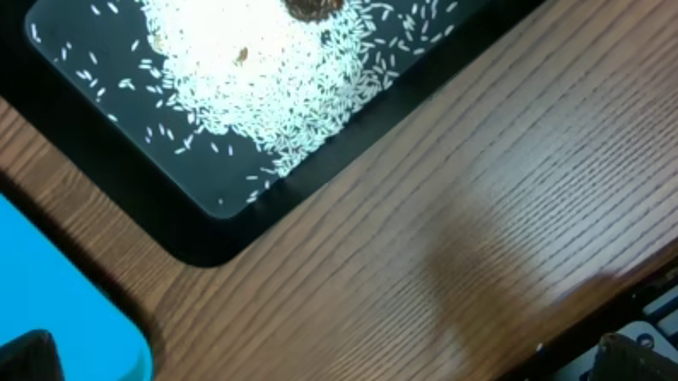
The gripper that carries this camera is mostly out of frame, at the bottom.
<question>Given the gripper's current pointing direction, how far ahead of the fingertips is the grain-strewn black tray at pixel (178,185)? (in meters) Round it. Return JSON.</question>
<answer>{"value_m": 0.23}</answer>
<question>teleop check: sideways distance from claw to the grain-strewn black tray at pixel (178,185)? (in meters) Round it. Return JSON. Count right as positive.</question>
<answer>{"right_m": -0.09}</answer>
